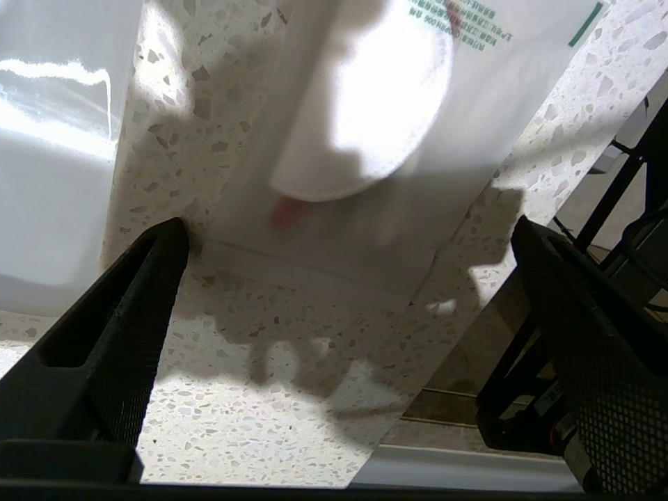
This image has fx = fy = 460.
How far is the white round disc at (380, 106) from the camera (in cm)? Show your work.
Real size ~ 3.3 cm
Edges: (311, 78), (431, 128)
Apparent size = sqrt((431 - 311)**2 + (128 - 78)**2) = 130 px
Distance from the camera = focal length * real size / apparent size = 460 * 3.3 / 130 = 11.7 cm
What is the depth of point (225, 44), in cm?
10.2
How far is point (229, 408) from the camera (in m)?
0.178
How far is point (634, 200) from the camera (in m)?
0.260
